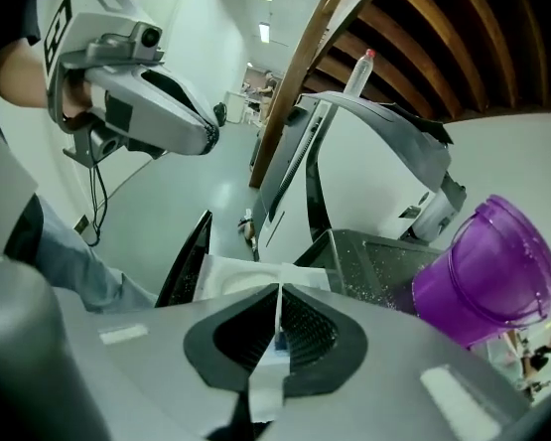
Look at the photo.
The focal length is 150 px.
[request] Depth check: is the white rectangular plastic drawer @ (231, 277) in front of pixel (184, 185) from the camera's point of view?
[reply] yes
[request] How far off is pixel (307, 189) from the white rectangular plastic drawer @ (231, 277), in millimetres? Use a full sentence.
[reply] Measured in 3D, the distance from the white rectangular plastic drawer @ (231, 277) to pixel (307, 189) is 391 millimetres.
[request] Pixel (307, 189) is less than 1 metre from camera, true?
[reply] yes
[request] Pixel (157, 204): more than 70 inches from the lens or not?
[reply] no
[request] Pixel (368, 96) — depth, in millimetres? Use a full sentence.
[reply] Pixel (368, 96) appears at a camera distance of 972 millimetres.
